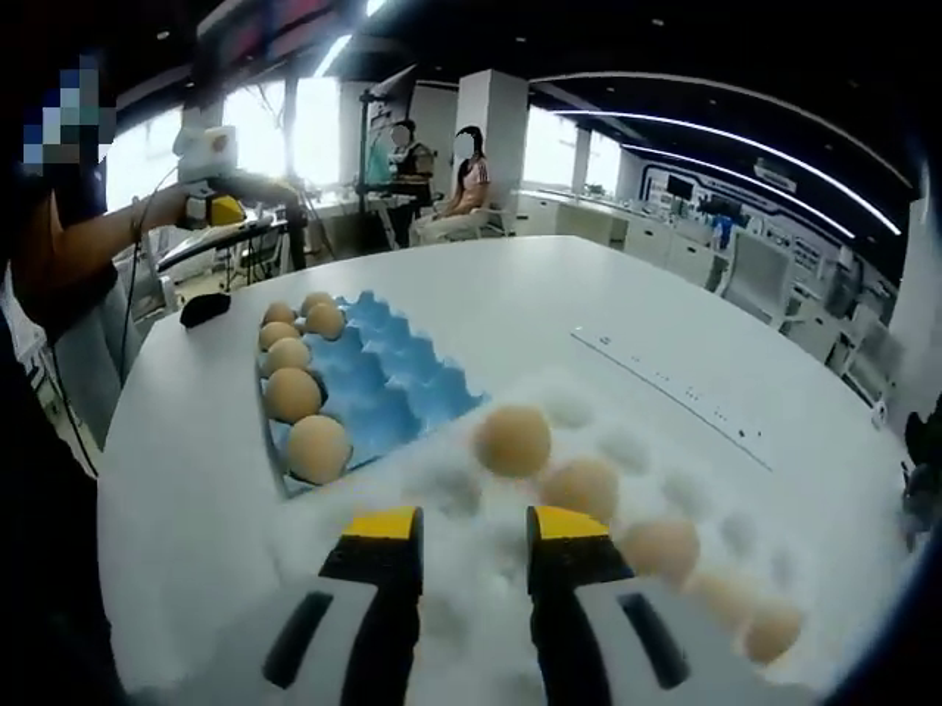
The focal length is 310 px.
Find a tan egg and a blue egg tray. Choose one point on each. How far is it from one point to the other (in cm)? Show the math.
Tan egg: pixel (511, 440), depth ~ 16.0 cm
Blue egg tray: pixel (390, 389), depth ~ 20.6 cm
Difference in the image plane ~ 8.0 cm
Depth difference = 20.6 - 16.0 = 4.6 cm
Straight-line distance = sqrt(difference in the image plane**2 + depth difference**2) = sqrt(8.0**2 + 4.6**2) = 9.2 cm
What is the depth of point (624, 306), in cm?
45.6
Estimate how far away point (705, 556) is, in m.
0.104
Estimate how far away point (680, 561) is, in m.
0.097
